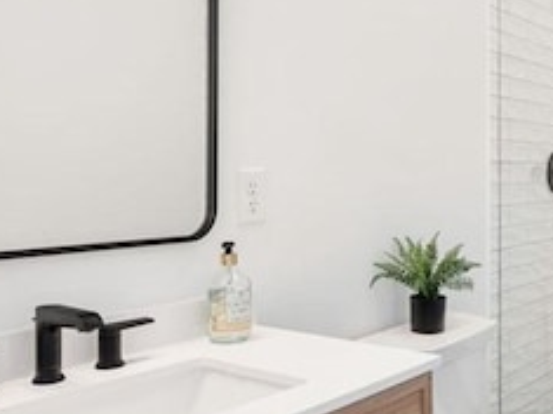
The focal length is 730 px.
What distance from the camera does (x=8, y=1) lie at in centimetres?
126

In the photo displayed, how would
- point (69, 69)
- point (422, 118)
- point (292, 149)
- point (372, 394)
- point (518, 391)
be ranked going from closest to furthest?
point (372, 394), point (69, 69), point (292, 149), point (422, 118), point (518, 391)

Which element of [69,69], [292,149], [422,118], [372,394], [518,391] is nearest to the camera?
[372,394]

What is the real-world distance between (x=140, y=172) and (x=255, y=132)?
0.29 metres

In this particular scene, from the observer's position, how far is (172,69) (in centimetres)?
145

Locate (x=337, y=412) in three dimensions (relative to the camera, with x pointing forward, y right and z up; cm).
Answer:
(107, 9, -30)

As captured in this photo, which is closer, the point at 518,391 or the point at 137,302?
the point at 137,302

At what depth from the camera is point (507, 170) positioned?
7.79ft

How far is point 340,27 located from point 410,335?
2.61ft

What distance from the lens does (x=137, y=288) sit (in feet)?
4.62

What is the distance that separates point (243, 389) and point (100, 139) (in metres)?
0.50

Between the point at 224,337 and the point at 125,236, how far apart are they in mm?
257

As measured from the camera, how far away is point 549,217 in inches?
99.5

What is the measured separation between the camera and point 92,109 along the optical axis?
53.7 inches

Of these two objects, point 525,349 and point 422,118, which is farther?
point 525,349

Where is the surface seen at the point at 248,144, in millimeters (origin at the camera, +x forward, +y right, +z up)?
(1579, -50, 132)

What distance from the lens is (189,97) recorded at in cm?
147

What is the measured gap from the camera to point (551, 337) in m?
2.56

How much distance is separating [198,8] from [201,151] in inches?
11.1

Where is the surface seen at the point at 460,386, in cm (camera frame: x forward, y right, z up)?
(211, 55, -53)

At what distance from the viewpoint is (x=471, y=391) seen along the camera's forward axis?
2204 millimetres

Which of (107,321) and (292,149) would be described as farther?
(292,149)

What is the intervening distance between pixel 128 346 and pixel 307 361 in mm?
328
